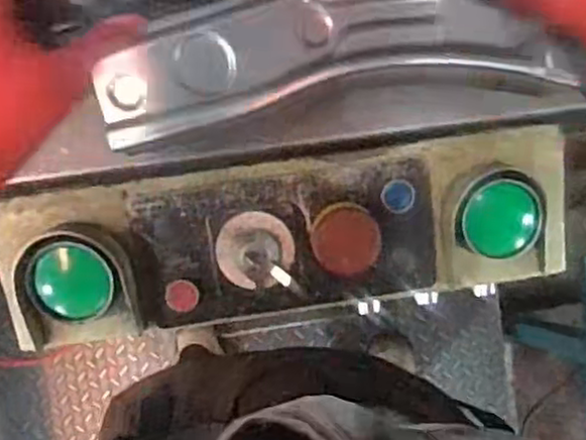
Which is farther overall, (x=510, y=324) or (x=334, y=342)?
(x=510, y=324)

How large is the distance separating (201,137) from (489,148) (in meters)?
0.25

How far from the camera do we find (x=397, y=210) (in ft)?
2.05

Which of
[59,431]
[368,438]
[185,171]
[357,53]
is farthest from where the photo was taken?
[59,431]

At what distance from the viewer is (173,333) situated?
1.30 m

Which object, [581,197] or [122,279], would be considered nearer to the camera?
[122,279]

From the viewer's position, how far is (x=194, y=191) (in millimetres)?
630

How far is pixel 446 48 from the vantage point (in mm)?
531

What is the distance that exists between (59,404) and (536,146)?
3.500ft

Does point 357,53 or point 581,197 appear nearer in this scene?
point 357,53

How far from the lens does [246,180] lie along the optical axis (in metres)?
0.63

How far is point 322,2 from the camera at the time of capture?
0.53 meters

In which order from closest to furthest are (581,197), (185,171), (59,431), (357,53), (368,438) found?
(368,438) < (357,53) < (185,171) < (59,431) < (581,197)

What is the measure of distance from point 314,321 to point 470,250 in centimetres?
77.5

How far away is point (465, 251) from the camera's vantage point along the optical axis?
63.4 centimetres

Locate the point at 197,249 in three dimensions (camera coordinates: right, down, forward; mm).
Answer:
(-83, 28, 635)

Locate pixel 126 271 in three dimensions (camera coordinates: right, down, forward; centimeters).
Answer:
(-14.4, 4.7, 63.2)

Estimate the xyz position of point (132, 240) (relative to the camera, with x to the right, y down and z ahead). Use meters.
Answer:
(-0.138, 0.020, 0.633)

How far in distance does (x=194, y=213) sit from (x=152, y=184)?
42 mm

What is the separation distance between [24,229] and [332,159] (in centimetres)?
27.1

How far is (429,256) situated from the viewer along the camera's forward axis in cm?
63.8

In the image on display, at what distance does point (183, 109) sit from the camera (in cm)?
53.9

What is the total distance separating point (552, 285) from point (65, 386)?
3.405 ft
